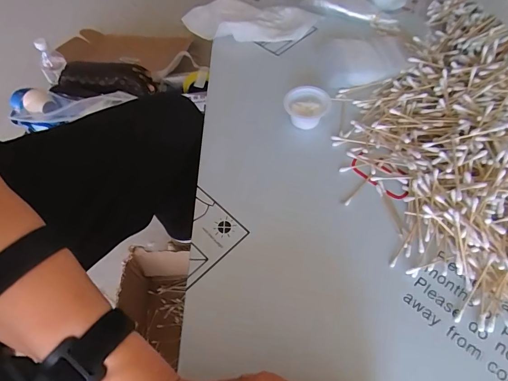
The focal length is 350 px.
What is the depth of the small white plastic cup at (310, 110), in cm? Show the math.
Edges: (283, 104), (331, 104)
Physical size ≈ 5.8 cm
Size in the image = 331 - 283 = 48 px
Depth = focal length · physical size / size in the image = 350 · 5.8 / 48 = 42.3 cm
